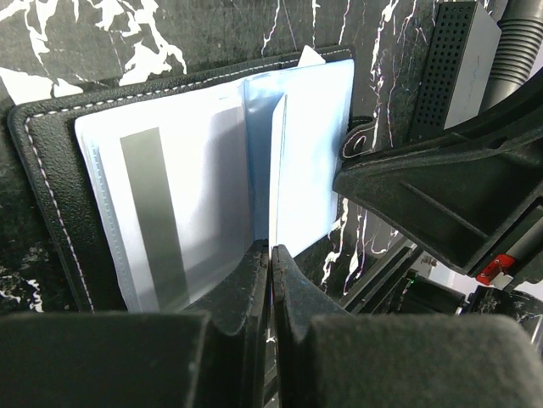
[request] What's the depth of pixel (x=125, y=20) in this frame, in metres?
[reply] About 0.103 m
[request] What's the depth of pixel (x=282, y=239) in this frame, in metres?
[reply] About 0.187 m
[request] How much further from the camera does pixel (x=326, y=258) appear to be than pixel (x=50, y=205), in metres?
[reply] About 0.143 m
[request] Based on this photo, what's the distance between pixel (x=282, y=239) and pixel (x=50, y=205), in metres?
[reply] About 0.109 m
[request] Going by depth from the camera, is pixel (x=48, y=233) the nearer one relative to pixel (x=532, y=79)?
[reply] Yes
